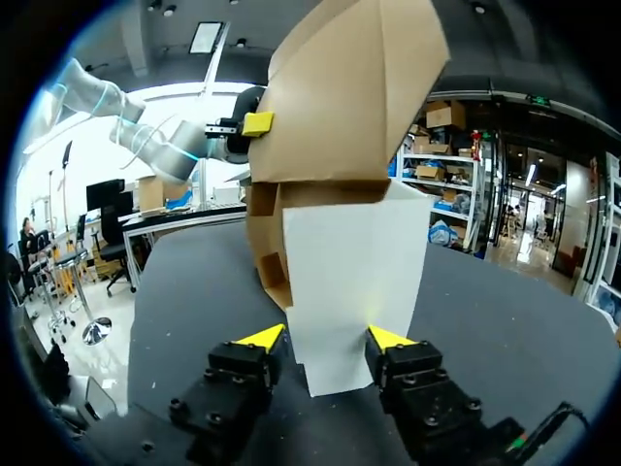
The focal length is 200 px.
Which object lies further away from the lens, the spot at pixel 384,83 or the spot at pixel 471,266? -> The spot at pixel 471,266.
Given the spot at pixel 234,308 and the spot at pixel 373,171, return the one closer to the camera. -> The spot at pixel 373,171.
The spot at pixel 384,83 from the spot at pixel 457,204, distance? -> Approximately 105.2 inches.
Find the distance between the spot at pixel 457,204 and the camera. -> Approximately 83.2 inches.
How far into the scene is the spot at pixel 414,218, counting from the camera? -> Approximately 3.8 inches.
